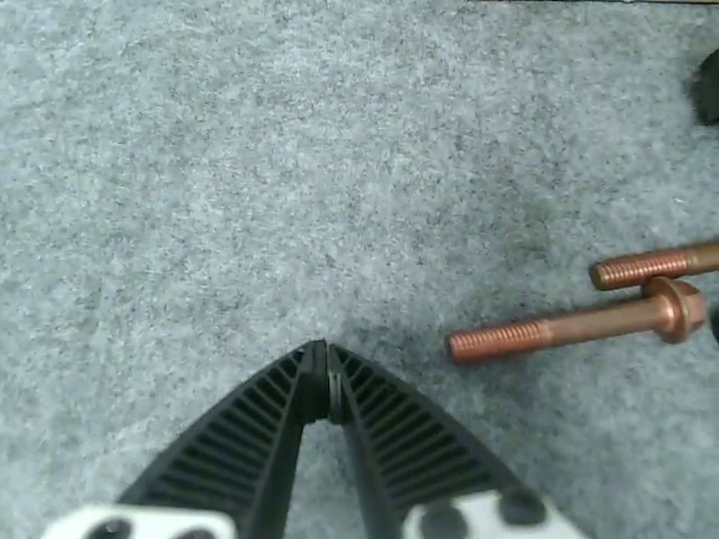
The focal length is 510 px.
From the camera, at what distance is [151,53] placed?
0.631 ft

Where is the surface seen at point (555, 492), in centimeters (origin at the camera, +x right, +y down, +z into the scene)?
(5.7, 6.4, 14.6)

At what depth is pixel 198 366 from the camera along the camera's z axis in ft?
0.51

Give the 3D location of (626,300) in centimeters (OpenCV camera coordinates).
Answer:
(8.7, 1.0, 16.4)

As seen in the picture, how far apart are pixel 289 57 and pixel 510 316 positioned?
125mm

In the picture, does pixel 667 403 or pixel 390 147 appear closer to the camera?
pixel 667 403

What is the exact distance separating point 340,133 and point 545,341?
9.9 cm

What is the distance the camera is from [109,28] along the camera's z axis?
0.20 meters

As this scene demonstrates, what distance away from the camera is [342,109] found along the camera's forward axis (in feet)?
0.61

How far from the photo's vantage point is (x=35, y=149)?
0.586 feet

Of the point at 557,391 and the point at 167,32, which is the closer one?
the point at 557,391

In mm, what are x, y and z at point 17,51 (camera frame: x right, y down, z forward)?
(-130, -84, 193)

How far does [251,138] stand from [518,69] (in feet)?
0.34

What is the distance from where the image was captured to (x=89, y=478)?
145mm

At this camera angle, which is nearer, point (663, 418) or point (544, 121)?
point (663, 418)

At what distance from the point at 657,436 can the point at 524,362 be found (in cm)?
4.4

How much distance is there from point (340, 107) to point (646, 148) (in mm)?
111

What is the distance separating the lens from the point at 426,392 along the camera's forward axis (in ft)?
0.51

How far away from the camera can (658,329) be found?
153 millimetres

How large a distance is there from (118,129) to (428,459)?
15.9 centimetres

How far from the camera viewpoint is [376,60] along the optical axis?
19.4 cm
